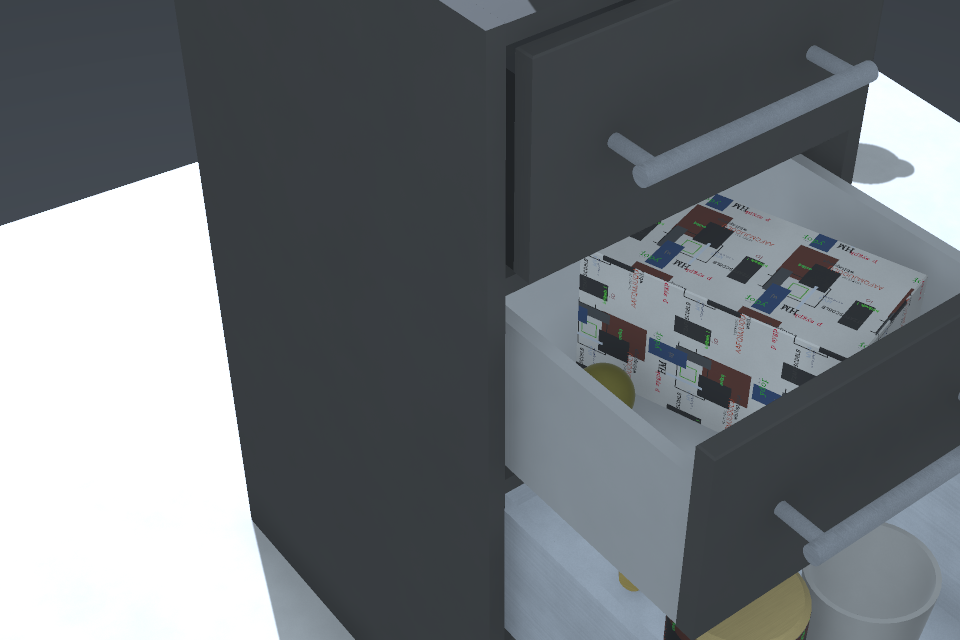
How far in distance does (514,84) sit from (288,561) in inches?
22.85

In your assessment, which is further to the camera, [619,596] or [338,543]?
[338,543]

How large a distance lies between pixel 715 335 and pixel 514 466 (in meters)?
0.13

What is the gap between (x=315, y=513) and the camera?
1.08 m

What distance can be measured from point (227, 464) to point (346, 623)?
0.20 metres

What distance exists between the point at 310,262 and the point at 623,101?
262mm

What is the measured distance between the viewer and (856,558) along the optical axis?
866mm

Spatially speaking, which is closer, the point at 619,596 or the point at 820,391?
the point at 820,391

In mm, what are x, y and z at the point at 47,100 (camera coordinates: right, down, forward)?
(-918, -466, 3310)

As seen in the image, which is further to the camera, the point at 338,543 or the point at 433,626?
the point at 338,543

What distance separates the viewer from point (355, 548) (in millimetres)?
1040

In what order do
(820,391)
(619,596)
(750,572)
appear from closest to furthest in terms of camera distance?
(820,391)
(750,572)
(619,596)

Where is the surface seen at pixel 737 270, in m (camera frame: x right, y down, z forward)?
(0.137, -0.026, 0.830)

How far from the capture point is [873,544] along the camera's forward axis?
85.9 centimetres

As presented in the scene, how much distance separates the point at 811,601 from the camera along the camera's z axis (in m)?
0.81

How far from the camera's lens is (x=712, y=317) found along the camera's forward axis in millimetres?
815

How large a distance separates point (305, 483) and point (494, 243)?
39.1cm

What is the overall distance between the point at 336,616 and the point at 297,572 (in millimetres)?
54

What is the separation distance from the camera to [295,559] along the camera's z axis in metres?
1.16

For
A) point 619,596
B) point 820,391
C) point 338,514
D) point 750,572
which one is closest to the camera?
point 820,391

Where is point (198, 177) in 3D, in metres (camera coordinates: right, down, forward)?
(-0.282, -0.143, 1.563)

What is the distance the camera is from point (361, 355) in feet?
2.96

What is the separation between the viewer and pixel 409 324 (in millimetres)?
831
